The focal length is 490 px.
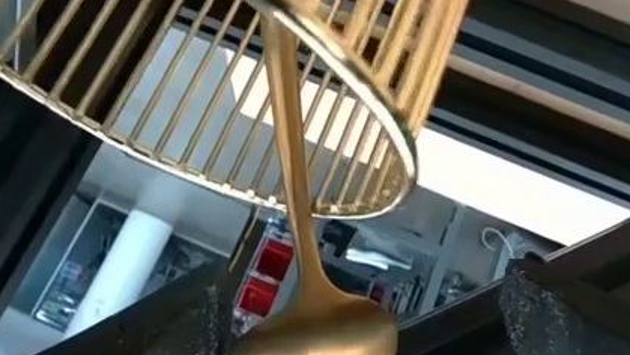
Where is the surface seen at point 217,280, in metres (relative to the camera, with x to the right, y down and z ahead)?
(-0.019, 0.020, 0.093)

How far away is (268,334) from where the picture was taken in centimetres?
10.1

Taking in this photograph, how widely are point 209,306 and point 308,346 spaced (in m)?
0.024

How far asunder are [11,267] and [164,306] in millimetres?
71

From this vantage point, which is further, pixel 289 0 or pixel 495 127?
pixel 495 127

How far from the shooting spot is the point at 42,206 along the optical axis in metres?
0.131

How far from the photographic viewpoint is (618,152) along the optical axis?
0.617ft

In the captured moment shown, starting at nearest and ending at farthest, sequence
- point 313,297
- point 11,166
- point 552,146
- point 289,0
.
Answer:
point 289,0 < point 313,297 < point 11,166 < point 552,146

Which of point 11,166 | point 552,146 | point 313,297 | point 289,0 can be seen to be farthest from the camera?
point 552,146

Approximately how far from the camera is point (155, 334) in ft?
0.228

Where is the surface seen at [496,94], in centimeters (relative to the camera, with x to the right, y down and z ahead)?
(7.0, -3.2, 18.6)

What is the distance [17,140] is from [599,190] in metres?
0.212

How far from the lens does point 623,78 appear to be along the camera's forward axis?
14.2 cm

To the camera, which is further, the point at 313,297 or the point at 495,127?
the point at 495,127

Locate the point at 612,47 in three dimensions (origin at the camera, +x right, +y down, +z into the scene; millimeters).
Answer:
(91, -40, 146)

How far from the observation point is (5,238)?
4.86 inches

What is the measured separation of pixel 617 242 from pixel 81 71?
0.515 feet

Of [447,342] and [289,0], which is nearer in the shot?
[289,0]

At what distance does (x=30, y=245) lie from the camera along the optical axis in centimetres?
12.9

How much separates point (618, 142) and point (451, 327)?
0.114m

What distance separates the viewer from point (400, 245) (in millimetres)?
2384

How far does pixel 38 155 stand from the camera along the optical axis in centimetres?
12.9
